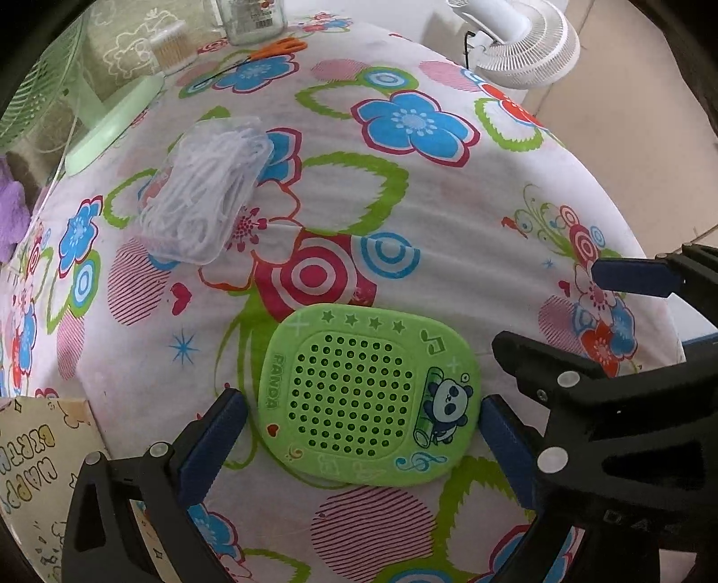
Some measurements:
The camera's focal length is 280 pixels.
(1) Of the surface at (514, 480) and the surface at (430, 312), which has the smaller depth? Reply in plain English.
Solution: In the depth comparison of the surface at (514, 480) and the surface at (430, 312), the closer one is the surface at (514, 480).
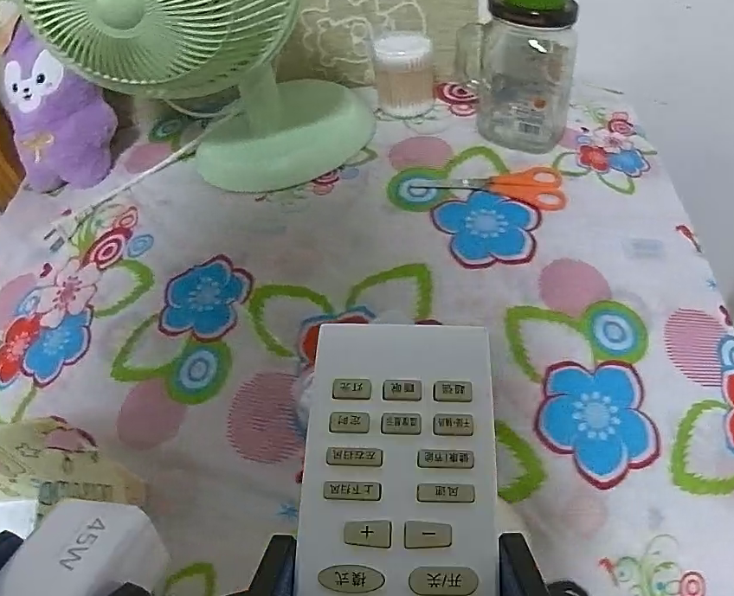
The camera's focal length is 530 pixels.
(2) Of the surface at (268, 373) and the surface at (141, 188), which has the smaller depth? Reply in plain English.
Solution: In the depth comparison of the surface at (268, 373) and the surface at (141, 188), the closer one is the surface at (268, 373).
